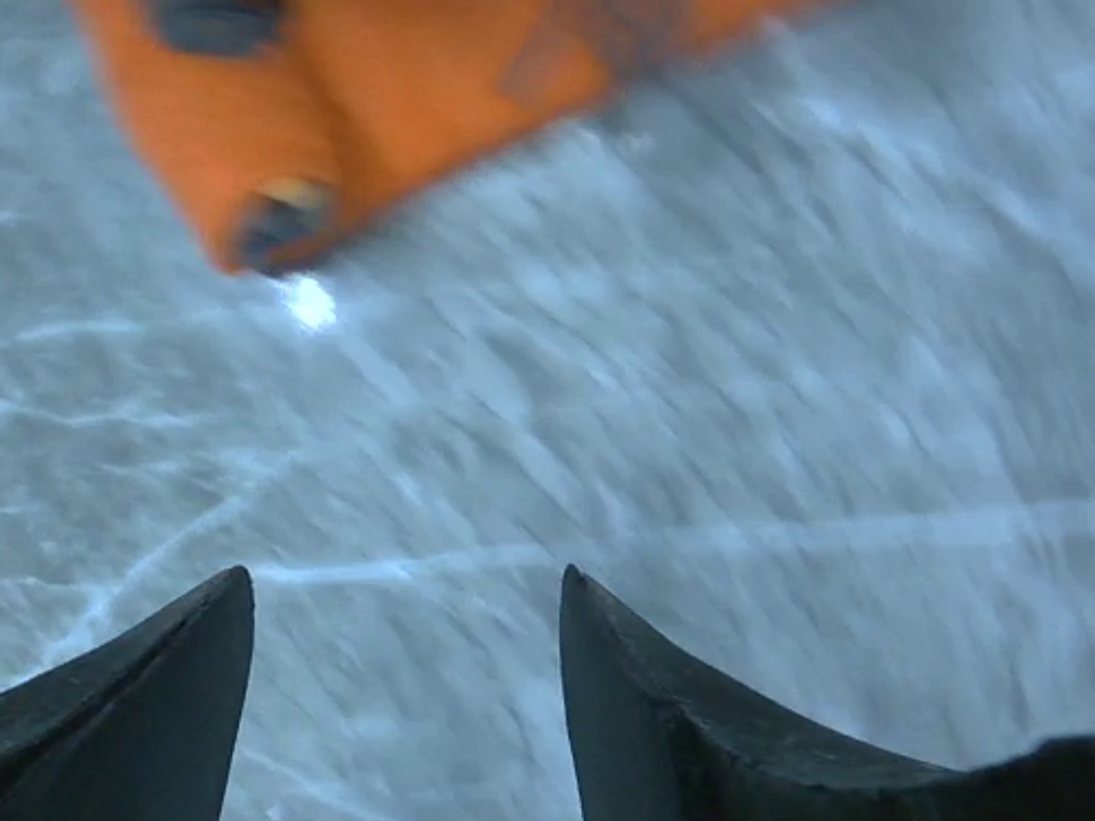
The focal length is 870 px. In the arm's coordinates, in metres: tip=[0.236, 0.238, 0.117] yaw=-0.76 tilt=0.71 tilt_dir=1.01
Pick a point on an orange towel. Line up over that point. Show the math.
Orange towel: at (402, 71)
Going straight down, the gripper lands at: (482, 483)
Gap right in the picture ≈ -0.019 m
Gap up in the picture ≈ 0.110 m
Picture right, in the arm's axes = (cos(yaw), sin(yaw)) = (cos(-0.76), sin(-0.76)) = (0.725, -0.689)
Picture up, in the arm's axes = (-sin(yaw), cos(yaw)) = (0.689, 0.725)
Move = gap right · picture right + gap up · picture up = -0.019 · (0.725, -0.689) + 0.110 · (0.689, 0.725) = (0.062, 0.093) m
New position = tip + move = (0.236, 0.238) + (0.062, 0.093) = (0.298, 0.331) m
Length of the move = √(0.062² + 0.093²) = 0.112 m
Lined up before the move (within 0.02 m)? 0.112 ≥ 0.02, so no
